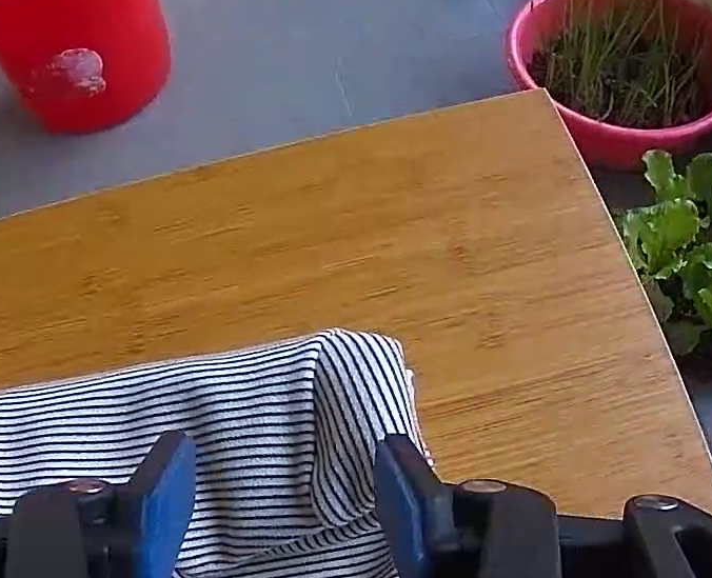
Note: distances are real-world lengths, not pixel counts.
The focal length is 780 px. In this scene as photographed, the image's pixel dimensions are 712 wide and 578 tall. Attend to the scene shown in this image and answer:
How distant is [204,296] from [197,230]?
4.5 cm

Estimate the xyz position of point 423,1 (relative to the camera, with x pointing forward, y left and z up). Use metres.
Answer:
(1.329, -0.127, 0.507)

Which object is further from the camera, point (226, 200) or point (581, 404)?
point (226, 200)

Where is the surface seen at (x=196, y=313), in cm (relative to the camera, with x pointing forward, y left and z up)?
(39.9, 8.2, -1.3)

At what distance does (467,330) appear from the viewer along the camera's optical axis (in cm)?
37.7

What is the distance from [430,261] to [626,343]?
4.23 inches

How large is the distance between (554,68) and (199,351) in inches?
33.09

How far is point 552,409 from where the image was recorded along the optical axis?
1.151 feet

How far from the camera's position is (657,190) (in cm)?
89.2

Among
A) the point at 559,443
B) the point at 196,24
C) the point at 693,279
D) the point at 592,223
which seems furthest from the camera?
the point at 196,24

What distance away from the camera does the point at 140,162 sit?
119.0 cm

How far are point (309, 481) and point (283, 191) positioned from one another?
0.649 ft

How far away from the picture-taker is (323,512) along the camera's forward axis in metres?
0.282

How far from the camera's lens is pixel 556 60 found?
3.519 feet

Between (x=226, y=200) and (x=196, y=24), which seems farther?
(x=196, y=24)

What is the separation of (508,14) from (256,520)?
1.186 m

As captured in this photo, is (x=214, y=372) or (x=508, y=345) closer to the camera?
(x=214, y=372)

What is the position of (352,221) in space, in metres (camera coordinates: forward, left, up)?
(0.420, 0.002, 0.036)

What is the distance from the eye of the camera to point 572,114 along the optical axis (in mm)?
953

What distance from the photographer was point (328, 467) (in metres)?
0.283

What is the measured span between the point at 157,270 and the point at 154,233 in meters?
0.026

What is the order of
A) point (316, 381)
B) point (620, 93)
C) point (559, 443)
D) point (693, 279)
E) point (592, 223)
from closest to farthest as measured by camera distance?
point (316, 381)
point (559, 443)
point (592, 223)
point (693, 279)
point (620, 93)

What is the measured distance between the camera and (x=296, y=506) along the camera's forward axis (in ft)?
0.937
